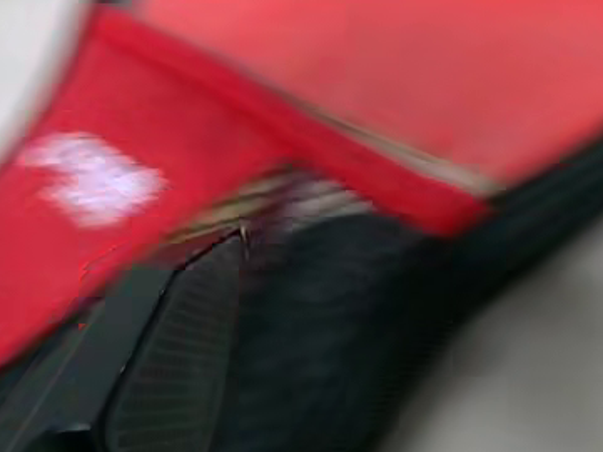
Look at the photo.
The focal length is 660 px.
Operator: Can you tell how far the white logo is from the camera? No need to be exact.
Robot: 15 cm.
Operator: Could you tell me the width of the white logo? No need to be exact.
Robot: Around 2 cm, I'd say.
